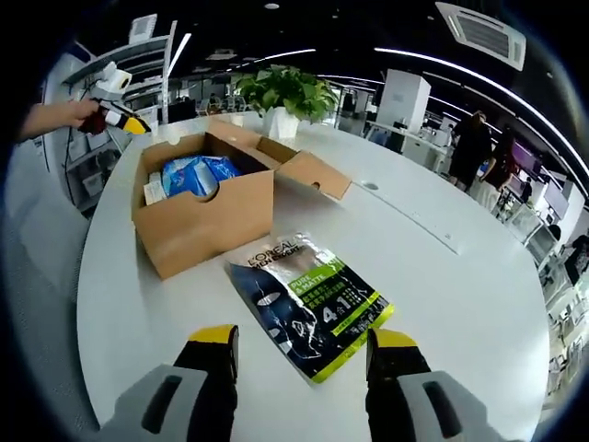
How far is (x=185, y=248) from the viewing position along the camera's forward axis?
17.4cm

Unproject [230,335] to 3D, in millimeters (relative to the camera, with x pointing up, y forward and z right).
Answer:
(-52, 89, -37)

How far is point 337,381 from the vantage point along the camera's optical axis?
12.8 centimetres

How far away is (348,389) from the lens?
122 mm

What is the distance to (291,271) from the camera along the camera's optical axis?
8.19 inches

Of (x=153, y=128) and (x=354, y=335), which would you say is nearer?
(x=354, y=335)

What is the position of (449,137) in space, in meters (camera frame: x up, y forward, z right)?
(2.639, 3.544, 3.943)

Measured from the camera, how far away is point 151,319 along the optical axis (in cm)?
13.6

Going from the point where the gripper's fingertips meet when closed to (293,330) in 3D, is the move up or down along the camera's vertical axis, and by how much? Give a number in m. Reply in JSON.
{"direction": "down", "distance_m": 0.027}

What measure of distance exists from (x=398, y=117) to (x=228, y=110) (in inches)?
191.96

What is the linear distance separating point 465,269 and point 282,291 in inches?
12.53

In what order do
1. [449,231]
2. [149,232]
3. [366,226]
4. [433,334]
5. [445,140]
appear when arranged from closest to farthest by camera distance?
[149,232], [433,334], [366,226], [449,231], [445,140]

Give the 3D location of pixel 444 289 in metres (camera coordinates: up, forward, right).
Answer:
(-0.075, 0.215, 0.203)

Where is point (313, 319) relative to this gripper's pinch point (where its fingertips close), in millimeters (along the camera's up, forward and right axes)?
(-21, 40, 0)

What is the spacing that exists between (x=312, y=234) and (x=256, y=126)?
2.757 feet

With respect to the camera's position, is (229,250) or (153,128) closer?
(229,250)

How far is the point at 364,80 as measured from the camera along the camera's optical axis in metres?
4.38

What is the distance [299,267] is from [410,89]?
5850 millimetres

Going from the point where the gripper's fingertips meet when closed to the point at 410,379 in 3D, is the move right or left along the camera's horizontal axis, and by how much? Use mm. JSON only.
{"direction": "right", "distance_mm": 29}

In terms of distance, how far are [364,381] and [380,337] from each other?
0.08 meters

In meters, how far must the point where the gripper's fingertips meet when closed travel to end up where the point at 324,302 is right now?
0.06

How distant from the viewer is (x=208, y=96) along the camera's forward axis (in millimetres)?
4510

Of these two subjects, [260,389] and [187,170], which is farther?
[187,170]

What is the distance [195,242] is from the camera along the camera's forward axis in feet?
0.59

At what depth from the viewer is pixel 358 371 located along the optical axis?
0.444 feet

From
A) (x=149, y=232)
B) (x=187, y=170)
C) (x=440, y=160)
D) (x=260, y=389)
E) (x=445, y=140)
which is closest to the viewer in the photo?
(x=260, y=389)

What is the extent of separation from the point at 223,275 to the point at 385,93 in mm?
5987
